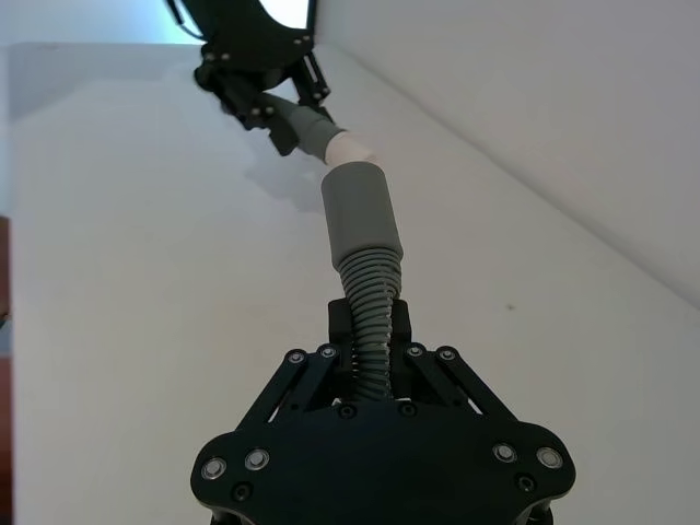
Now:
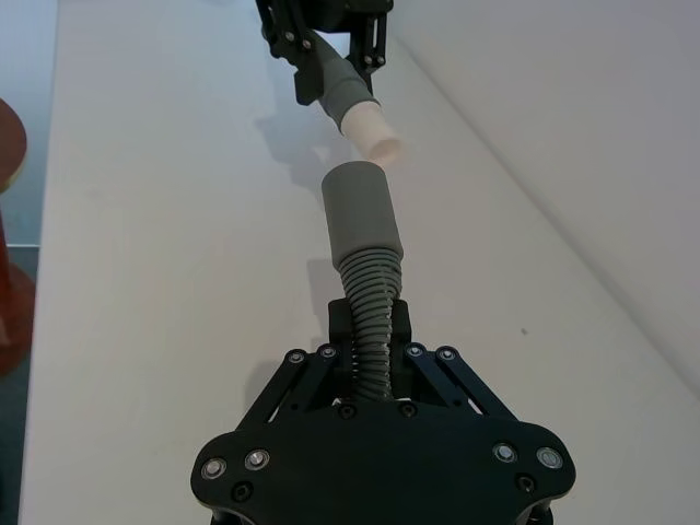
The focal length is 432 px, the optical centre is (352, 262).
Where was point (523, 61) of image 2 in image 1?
[450, 44]
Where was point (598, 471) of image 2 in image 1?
[602, 433]
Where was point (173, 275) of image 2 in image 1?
[132, 351]
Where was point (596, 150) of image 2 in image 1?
[541, 109]
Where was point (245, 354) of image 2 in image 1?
[209, 410]
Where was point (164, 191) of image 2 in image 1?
[116, 273]
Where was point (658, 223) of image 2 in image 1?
[620, 163]
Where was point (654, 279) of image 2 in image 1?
[633, 219]
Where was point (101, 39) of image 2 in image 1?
[42, 147]
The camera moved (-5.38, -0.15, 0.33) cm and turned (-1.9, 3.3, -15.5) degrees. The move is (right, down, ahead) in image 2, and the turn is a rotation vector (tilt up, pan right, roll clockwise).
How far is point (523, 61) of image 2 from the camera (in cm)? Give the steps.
Same point in image 1: (450, 44)
Lens distortion: small
With the camera's turn undone = (450, 44) rotated by (1.9, -3.3, 15.5) degrees = (482, 60)
Shift in x = 482 − 523 = -41 px
Pixels from centre = 482 − 352 = 130 px
Depth = (focal length × move right − pixels from centre × move ahead) / shift = (432 × (-5.38) − 130 × 0.33) / (-41) = (-2324.16 − 42.9) / (-41) = -2367.06 / (-41) = 57.7 cm
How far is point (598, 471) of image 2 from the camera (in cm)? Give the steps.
Same point in image 1: (602, 433)
Lens distortion: small
With the camera's turn undone = (602, 433) rotated by (1.9, -3.3, 15.5) degrees = (517, 467)
Shift in x = 517 − 598 = -81 px
Pixels from centre = 517 − 352 = 165 px
Depth = (focal length × move right − pixels from centre × move ahead) / shift = (432 × (-5.38) − 165 × 0.33) / (-81) = (-2324.16 − 54.45) / (-81) = -2378.61 / (-81) = 29.4 cm
